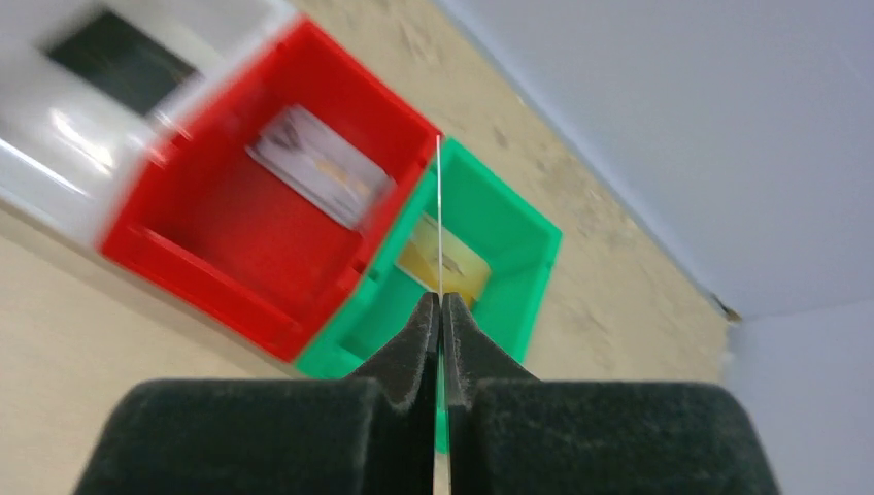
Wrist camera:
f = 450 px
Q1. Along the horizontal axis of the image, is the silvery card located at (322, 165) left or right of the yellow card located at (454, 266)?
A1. left

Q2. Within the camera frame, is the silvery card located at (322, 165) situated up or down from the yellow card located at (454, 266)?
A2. up

